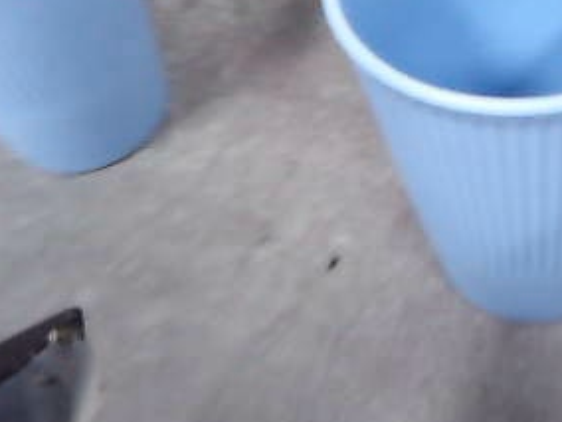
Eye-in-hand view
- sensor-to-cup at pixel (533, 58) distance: 9.4 inches.
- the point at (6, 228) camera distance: 11.9 inches.
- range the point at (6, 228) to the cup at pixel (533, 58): 6.9 inches.
